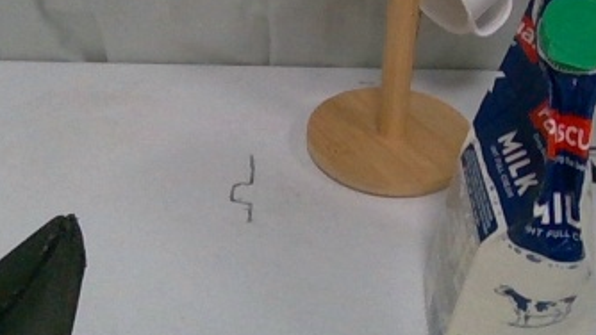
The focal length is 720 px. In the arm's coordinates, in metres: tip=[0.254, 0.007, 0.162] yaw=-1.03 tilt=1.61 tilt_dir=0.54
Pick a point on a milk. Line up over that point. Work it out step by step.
Milk: at (525, 198)
Going straight down, the gripper lands: below the image
Offset right in the image ≈ 0.097 m
Offset up in the image ≈ 0.169 m
Image right, in the arm's axes = (cos(yaw), sin(yaw)) = (cos(-1.03), sin(-1.03)) = (0.515, -0.857)
Image up, in the arm's axes = (-sin(yaw), cos(yaw)) = (0.857, 0.515)
Move = offset right * image right + offset up * image up = 0.097 * (0.515, -0.857) + 0.169 * (0.857, 0.515) = (0.195, 0.004) m
Goal = tip + move = (0.254, 0.007) + (0.195, 0.004) = (0.449, 0.011) m
Distance to move = sqrt(0.195^2 + 0.004^2) = 0.195 m
Lined up already (within 0.02 m)? 0.195 >= 0.02, so no
